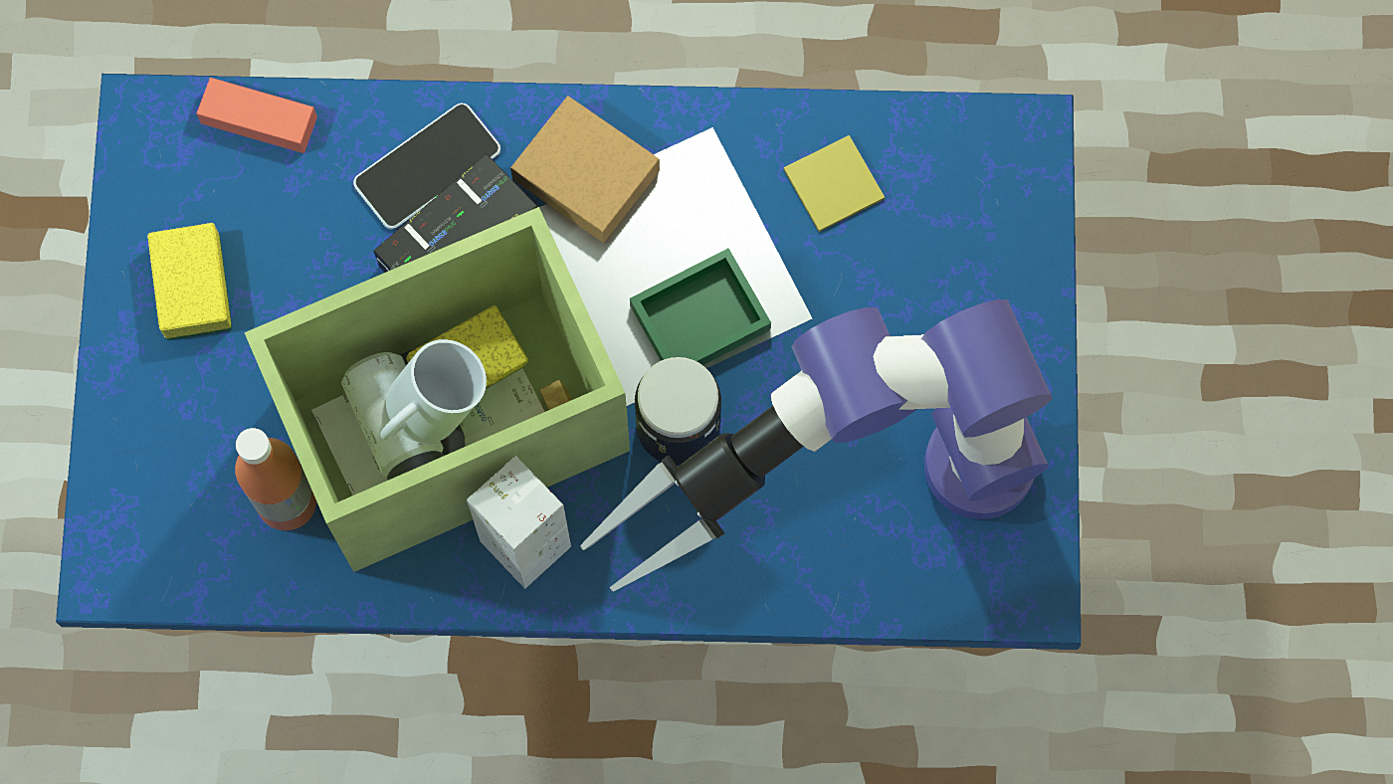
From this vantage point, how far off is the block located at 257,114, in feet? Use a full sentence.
The block located at 257,114 has a depth from the camera of 9.5 feet.
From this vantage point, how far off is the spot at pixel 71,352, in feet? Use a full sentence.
The spot at pixel 71,352 has a depth from the camera of 12.5 feet.
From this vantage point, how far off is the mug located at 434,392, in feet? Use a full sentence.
The mug located at 434,392 has a depth from the camera of 9.0 feet.
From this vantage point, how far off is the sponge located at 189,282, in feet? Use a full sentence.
The sponge located at 189,282 has a depth from the camera of 9.3 feet.
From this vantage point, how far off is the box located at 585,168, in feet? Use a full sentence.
The box located at 585,168 has a depth from the camera of 9.4 feet.
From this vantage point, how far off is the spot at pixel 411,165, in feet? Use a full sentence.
The spot at pixel 411,165 has a depth from the camera of 9.5 feet.
